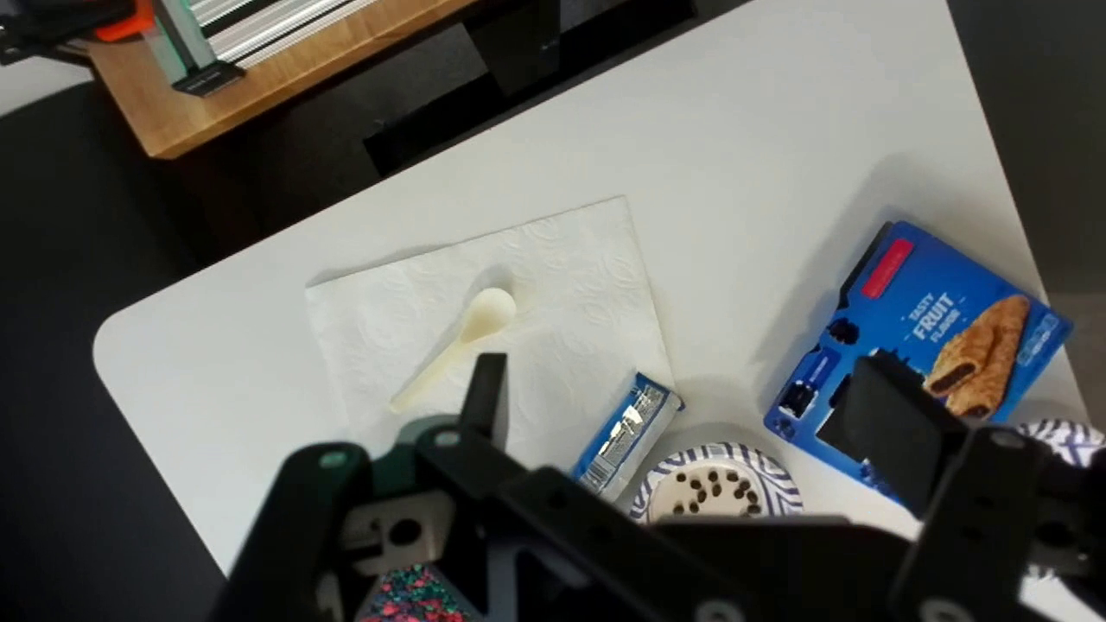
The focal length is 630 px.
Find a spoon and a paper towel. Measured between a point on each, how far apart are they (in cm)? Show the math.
Spoon: at (489, 314), depth ~ 53.7 cm
Paper towel: at (581, 339), depth ~ 54.1 cm
Difference in the image plane ~ 8.2 cm
Depth difference = 54.1 - 53.7 = 0.4 cm
Total distance = sqrt(difference in the image plane**2 + depth difference**2) = sqrt(8.2**2 + 0.4**2) = 8.2 cm
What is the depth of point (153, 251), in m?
0.834
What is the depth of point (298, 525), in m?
0.092
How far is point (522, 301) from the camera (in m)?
0.536
